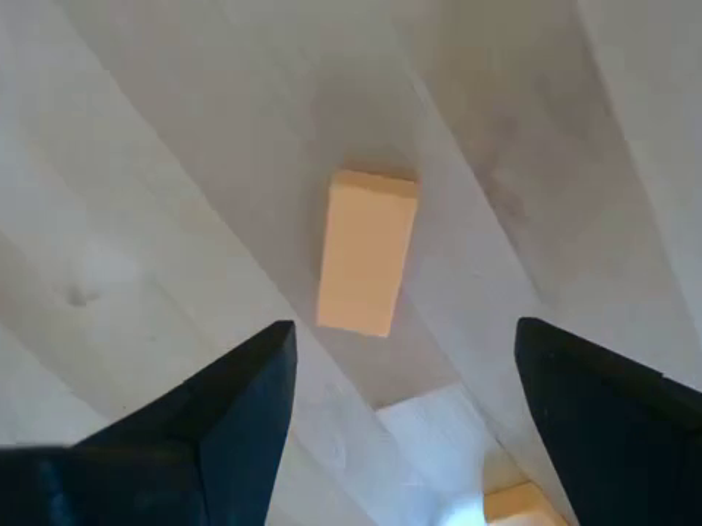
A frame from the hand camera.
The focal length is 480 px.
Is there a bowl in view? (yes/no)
No.
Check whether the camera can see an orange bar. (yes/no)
Yes.
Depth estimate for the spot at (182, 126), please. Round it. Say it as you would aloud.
Seven inches.
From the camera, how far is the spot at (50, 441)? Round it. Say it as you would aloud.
Eleven inches.
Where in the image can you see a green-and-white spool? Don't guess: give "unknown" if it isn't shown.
unknown
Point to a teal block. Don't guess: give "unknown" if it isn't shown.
unknown
